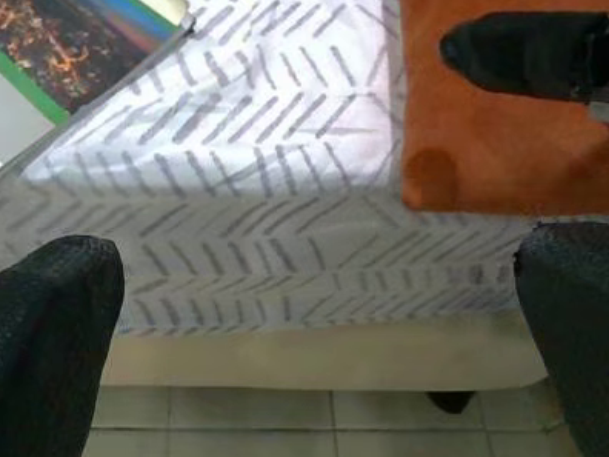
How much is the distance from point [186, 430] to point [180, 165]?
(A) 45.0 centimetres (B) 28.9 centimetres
A
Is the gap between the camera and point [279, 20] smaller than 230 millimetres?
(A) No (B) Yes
A
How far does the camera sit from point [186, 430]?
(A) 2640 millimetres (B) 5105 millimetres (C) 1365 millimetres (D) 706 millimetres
D
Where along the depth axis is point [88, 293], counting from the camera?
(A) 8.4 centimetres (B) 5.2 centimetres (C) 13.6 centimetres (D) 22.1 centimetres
A
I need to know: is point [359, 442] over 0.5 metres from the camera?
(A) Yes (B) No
A
